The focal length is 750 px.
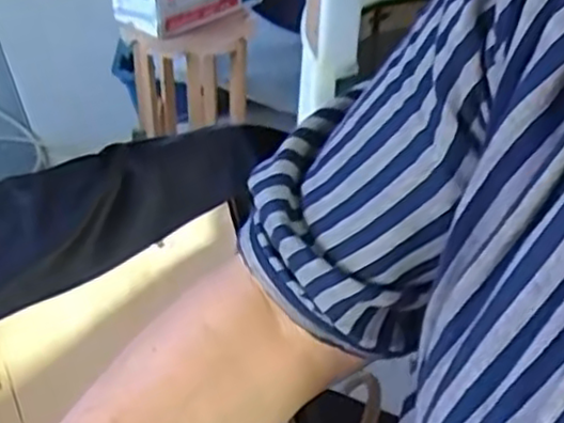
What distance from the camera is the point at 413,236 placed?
29.3cm

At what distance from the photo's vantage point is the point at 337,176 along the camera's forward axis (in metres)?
0.308

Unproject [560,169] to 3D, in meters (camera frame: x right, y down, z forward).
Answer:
(0.077, -0.012, 0.213)

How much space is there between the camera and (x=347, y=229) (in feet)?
1.007

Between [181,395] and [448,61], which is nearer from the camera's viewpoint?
[448,61]

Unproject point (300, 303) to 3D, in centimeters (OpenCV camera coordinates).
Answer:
(0.8, 4.1, 33.3)

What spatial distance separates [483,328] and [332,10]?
0.756 metres

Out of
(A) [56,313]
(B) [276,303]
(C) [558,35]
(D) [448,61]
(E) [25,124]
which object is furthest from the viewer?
(E) [25,124]

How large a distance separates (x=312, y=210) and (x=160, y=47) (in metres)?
0.985

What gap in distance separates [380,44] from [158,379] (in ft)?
3.429

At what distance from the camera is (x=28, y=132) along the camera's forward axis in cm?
155.4

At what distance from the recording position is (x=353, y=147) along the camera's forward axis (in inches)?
11.84

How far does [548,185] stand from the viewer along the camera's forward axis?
0.216 meters

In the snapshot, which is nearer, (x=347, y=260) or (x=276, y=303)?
(x=347, y=260)

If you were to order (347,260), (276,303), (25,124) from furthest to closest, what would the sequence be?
(25,124), (276,303), (347,260)

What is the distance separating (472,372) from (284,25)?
132.5cm

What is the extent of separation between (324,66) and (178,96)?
61.9 cm

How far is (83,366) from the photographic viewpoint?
15.94 inches

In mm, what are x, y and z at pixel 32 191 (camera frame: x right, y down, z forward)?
(-127, -10, 372)

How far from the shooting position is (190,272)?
0.418 m

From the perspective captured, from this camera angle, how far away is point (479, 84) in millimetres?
247

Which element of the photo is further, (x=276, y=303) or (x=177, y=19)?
(x=177, y=19)

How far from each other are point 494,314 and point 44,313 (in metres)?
0.246
